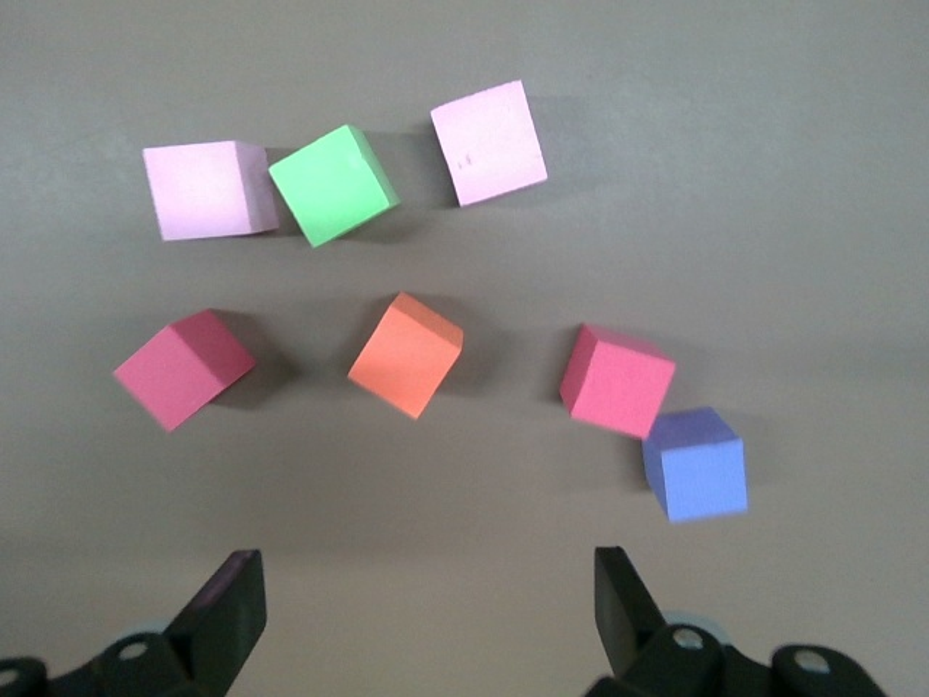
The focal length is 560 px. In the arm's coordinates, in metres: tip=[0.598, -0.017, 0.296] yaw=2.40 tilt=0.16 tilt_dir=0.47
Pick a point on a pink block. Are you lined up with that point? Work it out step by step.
Pink block: pixel (485, 129)
Where the gripper would land: (471, 327)
Offset right in the image ≈ 0.013 m
Offset up in the image ≈ 0.142 m
Image right, in the arm's axes = (cos(yaw), sin(yaw)) = (cos(2.40), sin(2.40)) = (-0.737, 0.675)
Image up, in the arm's axes = (-sin(yaw), cos(yaw)) = (-0.675, -0.737)
Move = offset right × image right + offset up × image up = 0.013 × (-0.737, 0.675) + 0.142 × (-0.675, -0.737) = (-0.105, -0.096) m
Target = tip + move = (0.598, -0.017) + (-0.105, -0.096) = (0.493, -0.113) m
Distance to move = √((-0.105)² + (-0.096)²) = 0.142 m
Lined up (within 0.02 m)? 0.142 ≥ 0.02, so no
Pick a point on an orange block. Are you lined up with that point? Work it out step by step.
Orange block: pixel (411, 352)
Where the gripper would land: (471, 327)
Offset right in the image ≈ -0.039 m
Offset up in the image ≈ -0.003 m
Image right, in the arm's axes = (cos(yaw), sin(yaw)) = (cos(2.40), sin(2.40)) = (-0.737, 0.675)
Image up, in the arm's axes = (-sin(yaw), cos(yaw)) = (-0.675, -0.737)
Move = offset right × image right + offset up × image up = -0.039 × (-0.737, 0.675) + (-0.003) × (-0.675, -0.737) = (0.031, -0.024) m
Target = tip + move = (0.598, -0.017) + (0.031, -0.024) = (0.629, -0.041) m
Distance to move = √(0.031² + (-0.024)²) = 0.039 m
Lined up (within 0.02 m)? 0.039 ≥ 0.02, so no
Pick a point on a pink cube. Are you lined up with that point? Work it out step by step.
Pink cube: pixel (617, 376)
Where the gripper would land: (471, 327)
Offset right in the image ≈ 0.106 m
Offset up in the image ≈ -0.022 m
Image right, in the arm's axes = (cos(yaw), sin(yaw)) = (cos(2.40), sin(2.40)) = (-0.737, 0.675)
Image up, in the arm's axes = (-sin(yaw), cos(yaw)) = (-0.675, -0.737)
Move = offset right × image right + offset up × image up = 0.106 × (-0.737, 0.675) + (-0.022) × (-0.675, -0.737) = (-0.063, 0.088) m
Target = tip + move = (0.598, -0.017) + (-0.063, 0.088) = (0.535, 0.071) m
Distance to move = √((-0.063)² + 0.088²) = 0.108 m
Lined up (within 0.02 m)? 0.108 ≥ 0.02, so no
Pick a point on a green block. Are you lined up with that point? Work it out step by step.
Green block: pixel (334, 185)
Where the gripper would land: (471, 327)
Offset right in the image ≈ -0.085 m
Offset up in the image ≈ 0.111 m
Image right, in the arm's axes = (cos(yaw), sin(yaw)) = (cos(2.40), sin(2.40)) = (-0.737, 0.675)
Image up, in the arm's axes = (-sin(yaw), cos(yaw)) = (-0.675, -0.737)
Move = offset right × image right + offset up × image up = -0.085 × (-0.737, 0.675) + 0.111 × (-0.675, -0.737) = (-0.012, -0.139) m
Target = tip + move = (0.598, -0.017) + (-0.012, -0.139) = (0.586, -0.156) m
Distance to move = √((-0.012)² + (-0.139)²) = 0.140 m
Lined up (within 0.02 m)? 0.140 ≥ 0.02, so no
